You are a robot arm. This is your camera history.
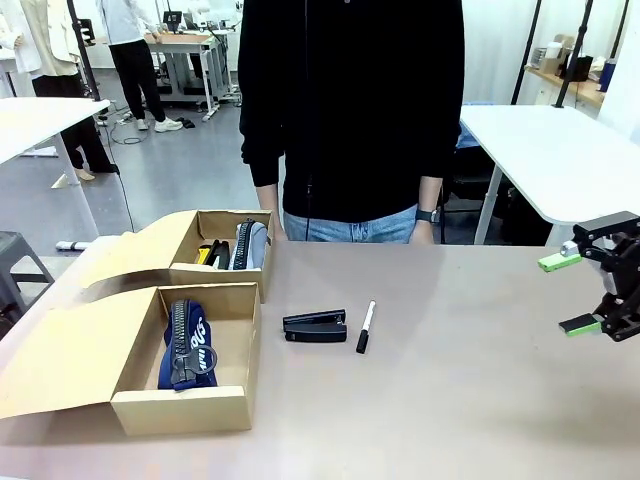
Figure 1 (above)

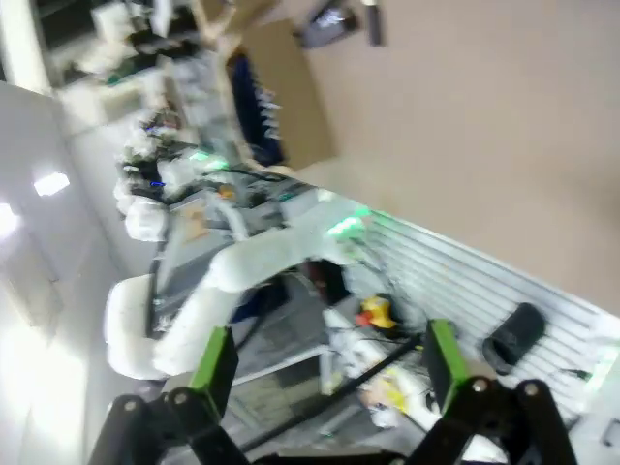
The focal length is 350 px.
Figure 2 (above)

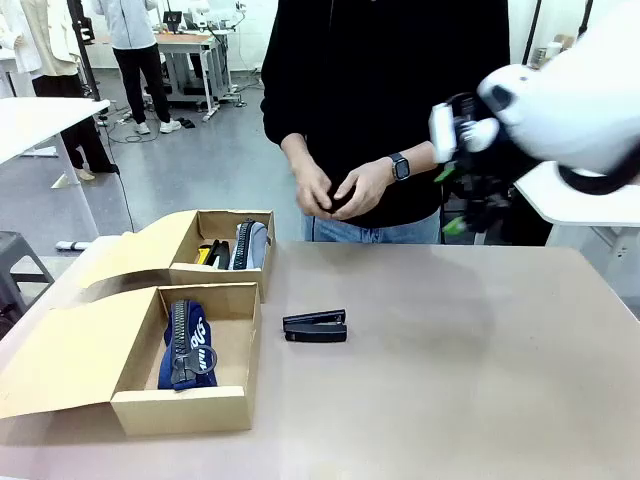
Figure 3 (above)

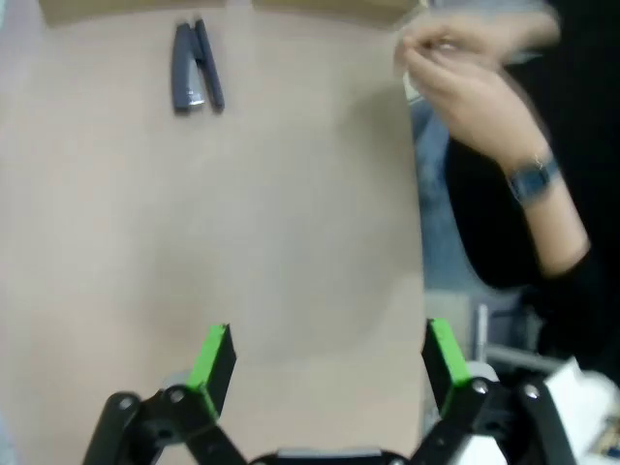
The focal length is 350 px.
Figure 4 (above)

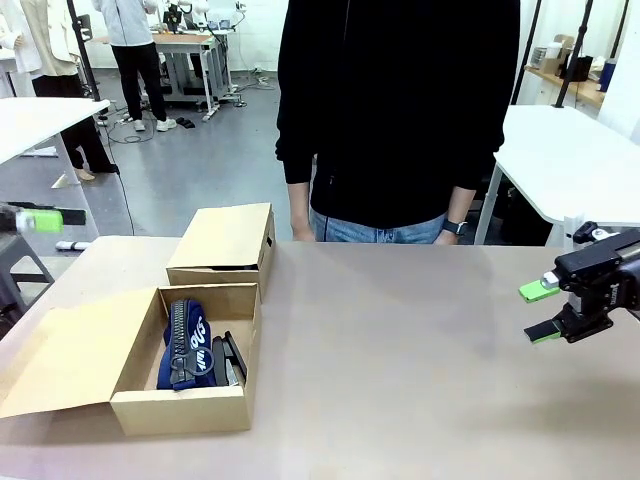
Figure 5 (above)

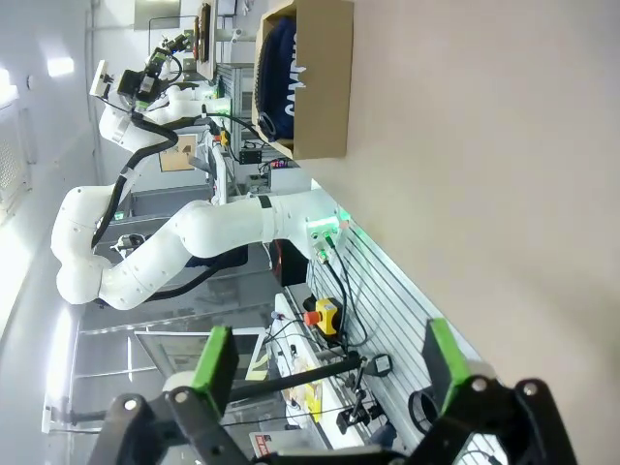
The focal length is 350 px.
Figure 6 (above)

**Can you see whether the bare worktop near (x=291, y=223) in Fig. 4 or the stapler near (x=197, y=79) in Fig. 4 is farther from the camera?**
bare worktop

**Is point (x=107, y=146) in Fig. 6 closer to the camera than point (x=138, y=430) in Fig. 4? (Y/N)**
N

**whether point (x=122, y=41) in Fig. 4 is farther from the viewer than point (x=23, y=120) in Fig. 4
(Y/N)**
Y

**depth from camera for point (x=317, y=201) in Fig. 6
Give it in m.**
0.9

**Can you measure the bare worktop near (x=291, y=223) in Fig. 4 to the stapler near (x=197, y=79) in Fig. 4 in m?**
0.2

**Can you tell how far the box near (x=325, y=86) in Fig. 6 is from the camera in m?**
0.5

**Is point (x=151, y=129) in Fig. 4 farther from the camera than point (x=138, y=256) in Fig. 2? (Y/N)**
N

